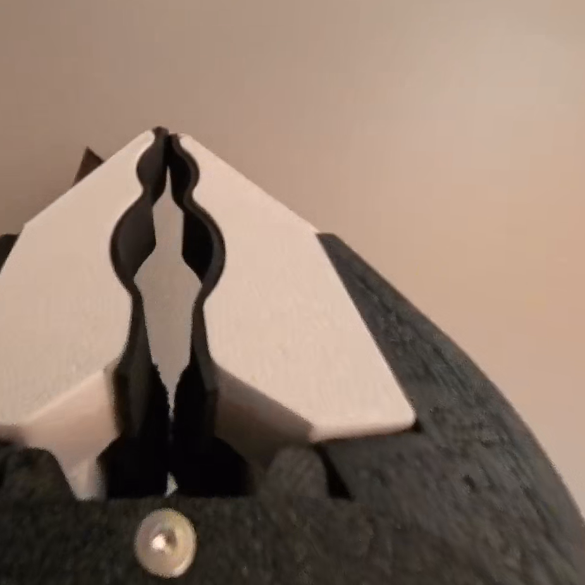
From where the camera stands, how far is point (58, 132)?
0.200 meters

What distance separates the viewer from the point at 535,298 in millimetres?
259

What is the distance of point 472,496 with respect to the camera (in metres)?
0.069

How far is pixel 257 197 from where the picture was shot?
10.7cm

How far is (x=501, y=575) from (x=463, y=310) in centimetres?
19.3

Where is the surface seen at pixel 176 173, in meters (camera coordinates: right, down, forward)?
(-0.029, -0.030, 0.121)

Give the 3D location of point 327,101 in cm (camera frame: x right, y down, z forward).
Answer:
(1.6, -9.3, 24.0)

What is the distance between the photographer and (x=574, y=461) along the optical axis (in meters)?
0.254

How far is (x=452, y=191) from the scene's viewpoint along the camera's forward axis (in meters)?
0.253

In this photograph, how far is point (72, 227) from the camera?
9.0 cm

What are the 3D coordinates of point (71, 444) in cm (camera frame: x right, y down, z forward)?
(-3.0, 2.0, 6.9)

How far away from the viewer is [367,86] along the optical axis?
0.811ft

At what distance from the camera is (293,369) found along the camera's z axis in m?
0.076
